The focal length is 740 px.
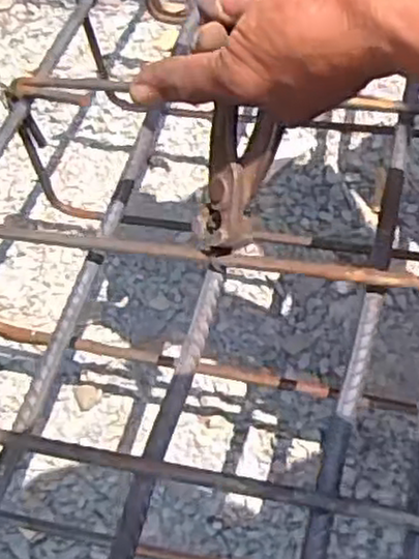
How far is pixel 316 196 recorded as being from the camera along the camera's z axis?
2.016 ft

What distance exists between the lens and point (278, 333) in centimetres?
54.5

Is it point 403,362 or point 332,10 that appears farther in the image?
point 403,362

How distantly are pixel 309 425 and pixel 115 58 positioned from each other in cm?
42.9

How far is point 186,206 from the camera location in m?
0.629

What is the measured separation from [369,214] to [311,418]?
18.3 centimetres

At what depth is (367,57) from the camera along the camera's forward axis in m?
0.275

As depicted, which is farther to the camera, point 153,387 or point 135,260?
point 135,260

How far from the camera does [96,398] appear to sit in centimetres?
51.9

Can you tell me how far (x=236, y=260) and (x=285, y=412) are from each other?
18.9cm

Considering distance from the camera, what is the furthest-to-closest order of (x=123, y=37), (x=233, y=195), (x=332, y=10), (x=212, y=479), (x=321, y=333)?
(x=123, y=37) > (x=321, y=333) > (x=233, y=195) > (x=212, y=479) > (x=332, y=10)

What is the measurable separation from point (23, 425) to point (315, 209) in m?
0.343

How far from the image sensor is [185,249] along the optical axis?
36.2cm

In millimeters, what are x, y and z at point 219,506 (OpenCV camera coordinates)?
(6, 142, 476)

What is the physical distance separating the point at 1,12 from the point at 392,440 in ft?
1.997

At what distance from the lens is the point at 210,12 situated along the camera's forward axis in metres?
0.322

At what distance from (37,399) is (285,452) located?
0.670ft

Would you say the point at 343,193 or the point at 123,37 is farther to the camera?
the point at 123,37

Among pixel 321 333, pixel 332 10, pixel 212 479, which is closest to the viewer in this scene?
pixel 332 10

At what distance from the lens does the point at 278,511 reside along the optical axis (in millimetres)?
473

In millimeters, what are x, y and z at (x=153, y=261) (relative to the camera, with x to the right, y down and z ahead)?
(-44, -14, 583)

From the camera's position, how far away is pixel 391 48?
269mm

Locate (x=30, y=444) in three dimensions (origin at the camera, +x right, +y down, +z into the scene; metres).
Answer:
(-0.074, 0.068, 0.311)
